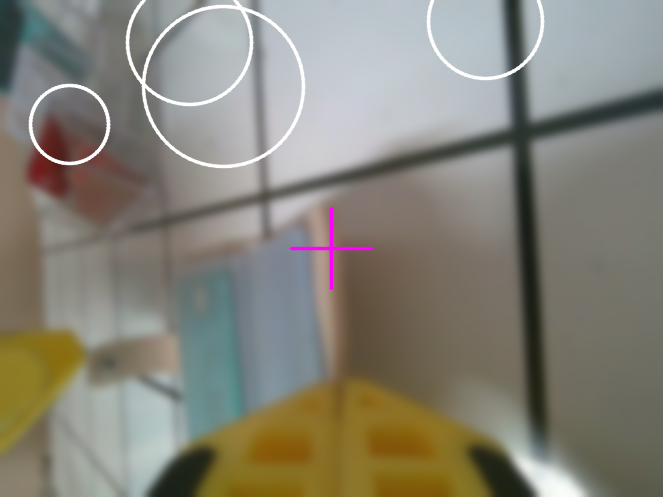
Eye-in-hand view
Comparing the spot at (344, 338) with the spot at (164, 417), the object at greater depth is the spot at (164, 417).
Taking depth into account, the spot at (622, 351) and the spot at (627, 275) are 0.6in apart.
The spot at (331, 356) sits 4.0in from the camera.
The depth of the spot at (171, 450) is 9.4in.
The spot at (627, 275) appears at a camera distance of 3.0in.
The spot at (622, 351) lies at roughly 3.1in from the camera.
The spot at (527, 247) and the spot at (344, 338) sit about 1.9in from each other.
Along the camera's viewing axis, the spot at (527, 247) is 3.6in out.
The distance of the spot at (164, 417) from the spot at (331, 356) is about 7.6in.
